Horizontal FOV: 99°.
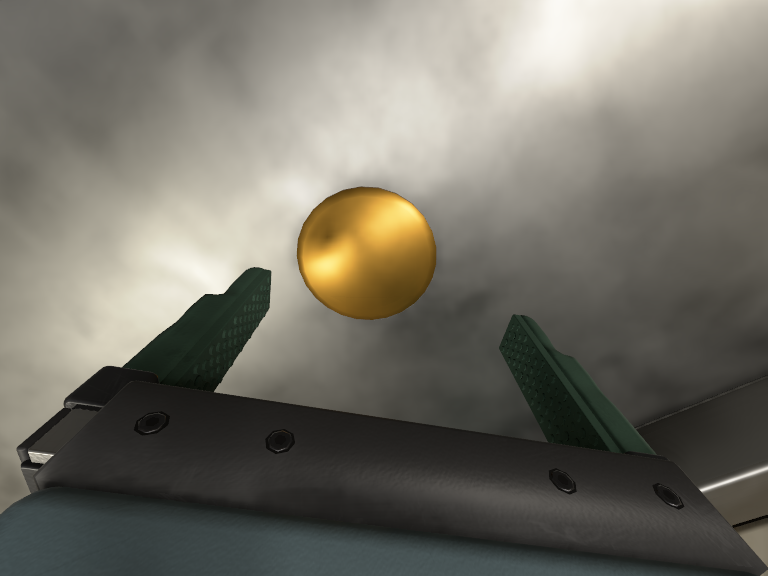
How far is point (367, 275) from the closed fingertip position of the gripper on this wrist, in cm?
3.5

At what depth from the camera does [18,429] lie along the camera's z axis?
0.242m

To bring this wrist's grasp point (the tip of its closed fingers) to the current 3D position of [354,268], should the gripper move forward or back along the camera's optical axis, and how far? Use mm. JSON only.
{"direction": "forward", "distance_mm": 26}

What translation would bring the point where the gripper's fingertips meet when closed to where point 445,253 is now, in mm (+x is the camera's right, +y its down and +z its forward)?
(31, -30, 30)

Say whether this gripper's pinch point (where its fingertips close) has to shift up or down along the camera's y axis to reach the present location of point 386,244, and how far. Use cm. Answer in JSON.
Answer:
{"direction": "up", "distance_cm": 3.3}

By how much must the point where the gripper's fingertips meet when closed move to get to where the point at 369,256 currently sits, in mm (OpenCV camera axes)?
(-11, -27, 23)

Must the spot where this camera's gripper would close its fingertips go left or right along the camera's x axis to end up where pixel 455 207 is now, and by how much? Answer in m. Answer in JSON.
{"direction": "right", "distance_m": 0.034}

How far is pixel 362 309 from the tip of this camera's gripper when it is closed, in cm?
4.0

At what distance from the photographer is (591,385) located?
11.1 centimetres

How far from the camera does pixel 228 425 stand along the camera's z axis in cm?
5.6

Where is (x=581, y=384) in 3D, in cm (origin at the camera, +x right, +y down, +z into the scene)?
(6.6, 3.2, 11.0)

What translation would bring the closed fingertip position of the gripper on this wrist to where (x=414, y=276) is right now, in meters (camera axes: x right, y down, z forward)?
(0.013, -0.017, 0.028)

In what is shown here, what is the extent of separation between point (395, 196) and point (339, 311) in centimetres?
7.2

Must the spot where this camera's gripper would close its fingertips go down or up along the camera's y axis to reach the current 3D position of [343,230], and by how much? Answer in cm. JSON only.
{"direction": "up", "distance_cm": 4.0}

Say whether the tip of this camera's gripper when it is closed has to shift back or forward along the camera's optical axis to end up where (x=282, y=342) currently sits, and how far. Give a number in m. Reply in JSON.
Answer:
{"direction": "forward", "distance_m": 0.056}

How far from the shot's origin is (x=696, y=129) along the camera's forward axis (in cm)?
15.6

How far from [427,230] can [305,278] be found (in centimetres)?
7.2

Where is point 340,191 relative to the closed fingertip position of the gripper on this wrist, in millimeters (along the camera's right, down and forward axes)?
(-25, -59, 11)

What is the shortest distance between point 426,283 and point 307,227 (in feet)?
0.232

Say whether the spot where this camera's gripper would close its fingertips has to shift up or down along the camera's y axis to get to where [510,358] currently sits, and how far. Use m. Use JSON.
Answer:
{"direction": "down", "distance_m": 0.021}
